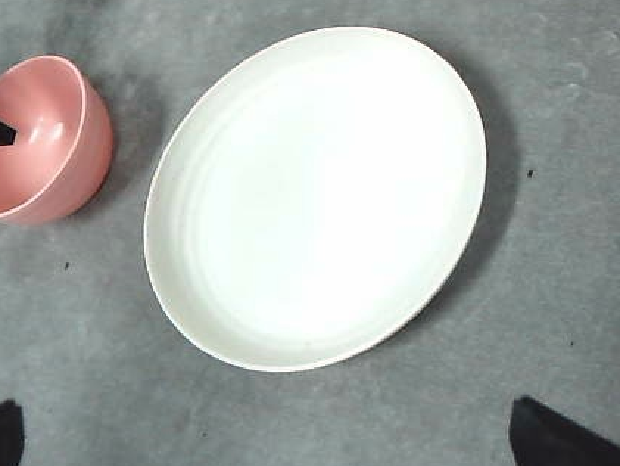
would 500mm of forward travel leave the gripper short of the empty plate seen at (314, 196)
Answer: No.
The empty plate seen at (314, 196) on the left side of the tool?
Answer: No.
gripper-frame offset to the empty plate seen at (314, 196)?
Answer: Right: 27mm / down: 29mm / forward: 257mm.
